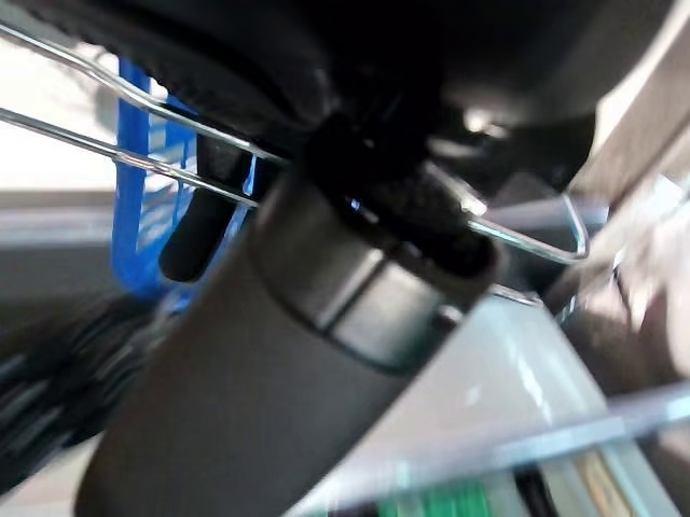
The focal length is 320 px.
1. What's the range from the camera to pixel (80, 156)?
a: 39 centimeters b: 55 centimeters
b
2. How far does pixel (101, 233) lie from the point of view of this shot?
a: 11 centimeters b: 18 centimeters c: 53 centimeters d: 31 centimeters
c
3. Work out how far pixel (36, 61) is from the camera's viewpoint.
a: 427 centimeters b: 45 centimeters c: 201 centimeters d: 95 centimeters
b
